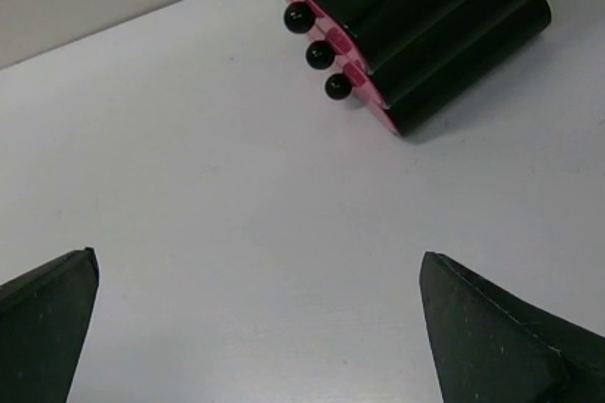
| the small glossy black knob at [298, 15] distance along gripper axis (meters) | 0.388 |
| hand lateral shift for the small glossy black knob at [298, 15] (meters; use signs: + is right) | 0.023 |
